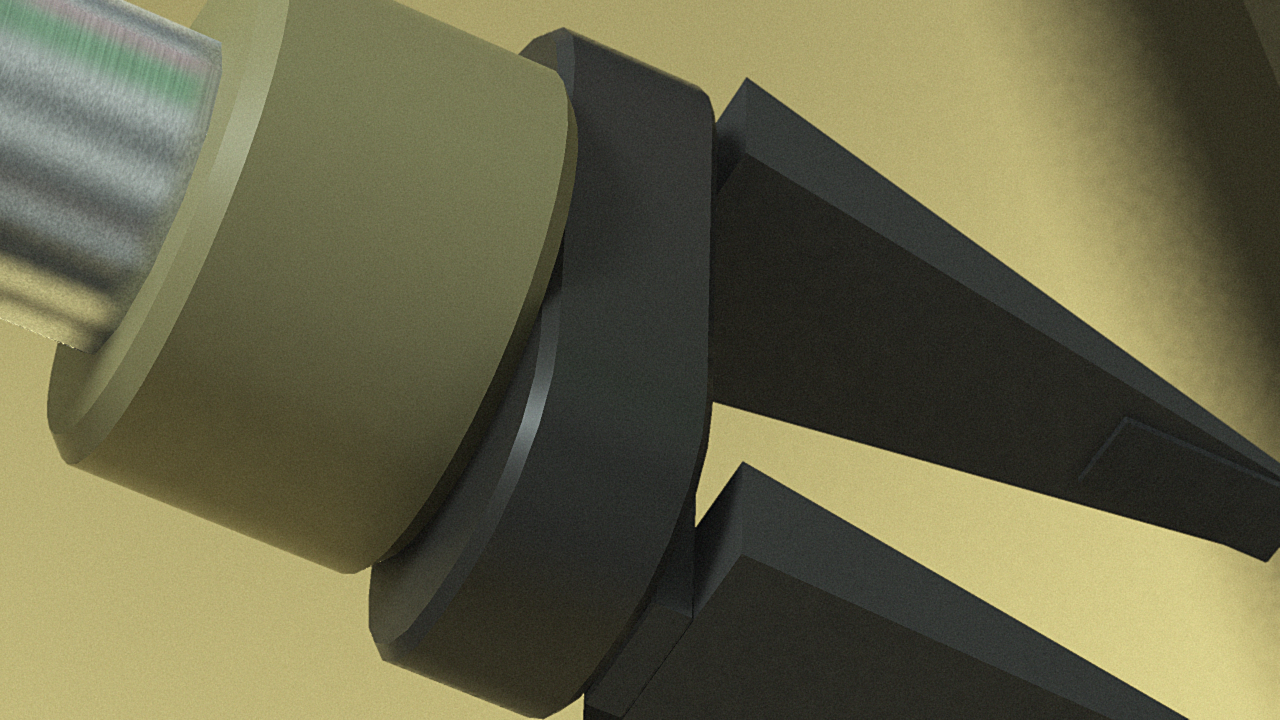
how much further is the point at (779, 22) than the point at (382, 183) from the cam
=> Something like 301 mm.
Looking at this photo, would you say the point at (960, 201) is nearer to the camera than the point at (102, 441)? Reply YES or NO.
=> NO
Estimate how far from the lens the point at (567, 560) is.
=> Approximately 590 mm.
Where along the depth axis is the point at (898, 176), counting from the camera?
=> 868 mm or so.
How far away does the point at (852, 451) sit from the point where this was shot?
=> Estimated at 827 mm.
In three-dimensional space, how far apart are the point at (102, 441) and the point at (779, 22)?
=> roughly 315 mm
